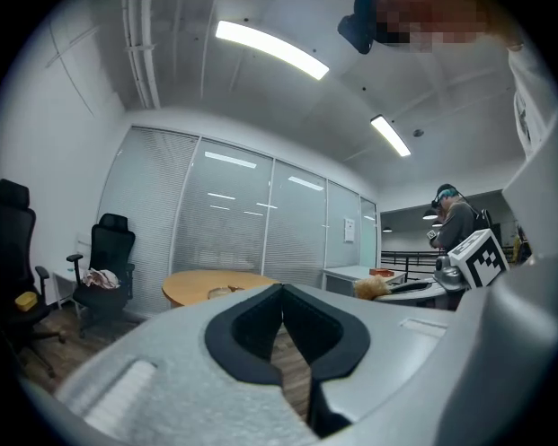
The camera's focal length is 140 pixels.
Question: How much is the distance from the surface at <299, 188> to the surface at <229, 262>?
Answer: 1.43 meters

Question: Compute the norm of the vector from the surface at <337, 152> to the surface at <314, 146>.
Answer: 0.66 meters

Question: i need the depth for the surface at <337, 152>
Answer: 2.55 meters

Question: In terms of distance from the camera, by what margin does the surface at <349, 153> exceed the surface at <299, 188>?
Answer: 0.71 meters

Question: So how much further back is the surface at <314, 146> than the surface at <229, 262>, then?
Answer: 0.74 meters

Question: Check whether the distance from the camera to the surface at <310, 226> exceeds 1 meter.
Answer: Yes

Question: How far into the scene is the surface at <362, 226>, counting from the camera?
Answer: 2.62 meters

